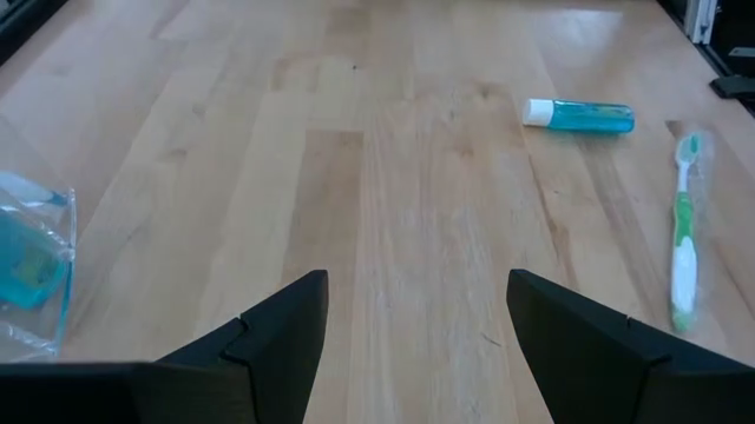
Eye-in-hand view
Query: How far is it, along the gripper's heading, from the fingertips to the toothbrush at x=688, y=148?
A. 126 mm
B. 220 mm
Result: B
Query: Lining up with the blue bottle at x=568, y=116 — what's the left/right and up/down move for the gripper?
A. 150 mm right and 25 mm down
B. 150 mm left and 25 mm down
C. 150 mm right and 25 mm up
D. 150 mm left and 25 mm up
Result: C
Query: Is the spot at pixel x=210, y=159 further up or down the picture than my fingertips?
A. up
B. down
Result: A
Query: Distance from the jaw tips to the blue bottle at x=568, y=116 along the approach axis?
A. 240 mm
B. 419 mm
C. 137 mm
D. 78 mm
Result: A
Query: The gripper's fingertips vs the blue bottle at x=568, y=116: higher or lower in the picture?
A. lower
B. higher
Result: A
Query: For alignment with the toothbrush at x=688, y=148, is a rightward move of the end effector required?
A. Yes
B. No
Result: A
